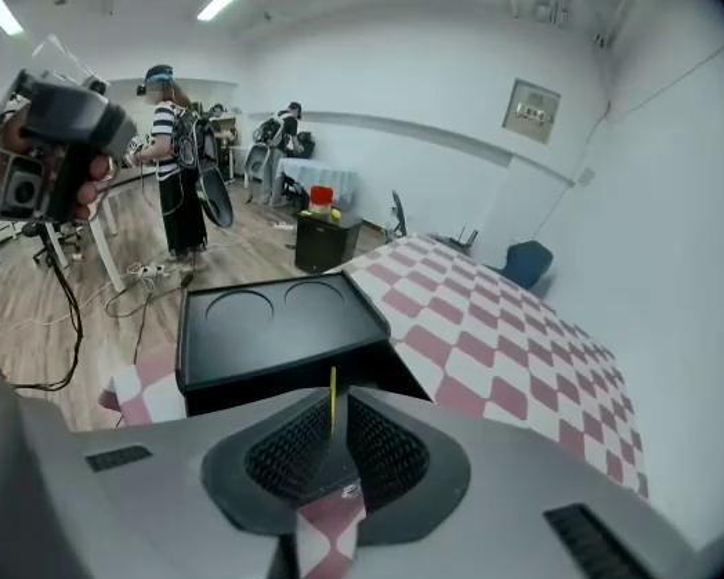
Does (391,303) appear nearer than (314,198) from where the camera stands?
Yes

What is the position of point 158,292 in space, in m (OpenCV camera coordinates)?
(-1.483, 0.027, 1.124)

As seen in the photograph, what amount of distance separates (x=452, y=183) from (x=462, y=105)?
849 mm

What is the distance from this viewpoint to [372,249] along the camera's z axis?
8.066ft

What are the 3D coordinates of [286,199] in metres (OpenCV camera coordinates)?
(-1.221, -1.487, 3.132)

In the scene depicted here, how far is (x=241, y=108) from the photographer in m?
3.20

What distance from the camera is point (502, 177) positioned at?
1.83m

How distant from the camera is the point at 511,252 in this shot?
5.556 ft

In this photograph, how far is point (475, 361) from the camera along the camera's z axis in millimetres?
362

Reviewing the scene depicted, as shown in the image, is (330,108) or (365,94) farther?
(330,108)

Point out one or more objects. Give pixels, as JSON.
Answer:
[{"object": "stick", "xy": [332, 397]}]

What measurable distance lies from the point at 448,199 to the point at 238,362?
2.61 meters

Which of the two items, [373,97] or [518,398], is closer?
[518,398]

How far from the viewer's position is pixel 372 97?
2062mm

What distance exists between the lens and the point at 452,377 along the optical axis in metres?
0.32

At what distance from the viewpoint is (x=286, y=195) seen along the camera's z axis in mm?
3089

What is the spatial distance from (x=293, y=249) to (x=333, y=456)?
2062 millimetres

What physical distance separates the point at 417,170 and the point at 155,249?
3009mm
